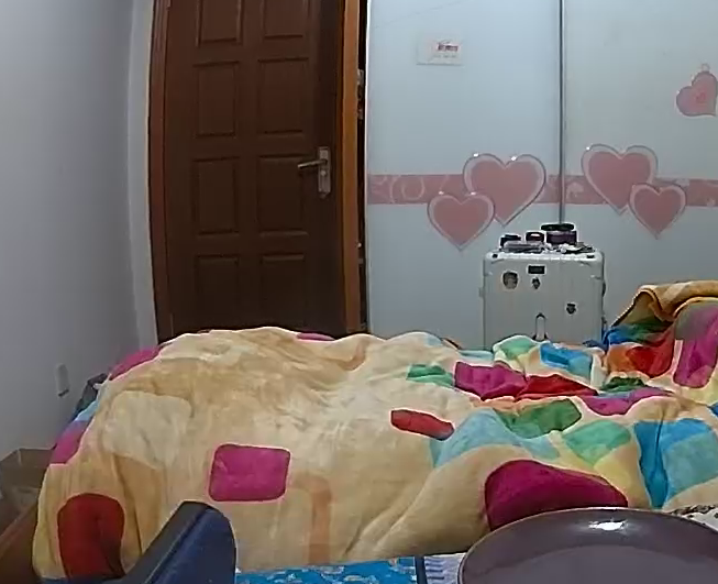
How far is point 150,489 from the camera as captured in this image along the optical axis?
29.75 inches

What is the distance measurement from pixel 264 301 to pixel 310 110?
0.828 metres

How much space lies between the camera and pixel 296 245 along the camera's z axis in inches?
112.78

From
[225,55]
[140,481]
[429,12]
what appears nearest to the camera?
[140,481]

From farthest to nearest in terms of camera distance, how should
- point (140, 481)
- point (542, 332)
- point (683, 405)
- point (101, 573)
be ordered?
point (542, 332), point (683, 405), point (140, 481), point (101, 573)

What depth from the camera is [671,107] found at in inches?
85.18

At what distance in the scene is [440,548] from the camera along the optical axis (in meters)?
0.625

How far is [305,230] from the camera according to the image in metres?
2.855

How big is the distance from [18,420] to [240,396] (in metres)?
1.296

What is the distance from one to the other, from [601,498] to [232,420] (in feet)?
1.471

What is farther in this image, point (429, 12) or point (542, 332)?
point (429, 12)

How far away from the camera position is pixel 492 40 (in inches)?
85.83

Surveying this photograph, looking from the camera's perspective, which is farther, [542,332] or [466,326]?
[466,326]

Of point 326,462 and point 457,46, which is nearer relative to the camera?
point 326,462

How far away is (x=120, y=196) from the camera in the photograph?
9.116 feet

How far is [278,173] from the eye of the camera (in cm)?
283.2

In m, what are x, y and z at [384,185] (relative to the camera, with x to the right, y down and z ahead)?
(0.080, -0.359, 2.270)

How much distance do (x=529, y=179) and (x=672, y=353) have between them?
1210 mm

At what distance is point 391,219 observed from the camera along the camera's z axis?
7.488 ft

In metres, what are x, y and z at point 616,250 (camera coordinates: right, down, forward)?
(0.891, -0.151, 2.235)

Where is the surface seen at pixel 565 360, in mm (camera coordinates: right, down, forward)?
(385, 128, 1221)

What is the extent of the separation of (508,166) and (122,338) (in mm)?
1724

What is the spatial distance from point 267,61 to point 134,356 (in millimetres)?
2049
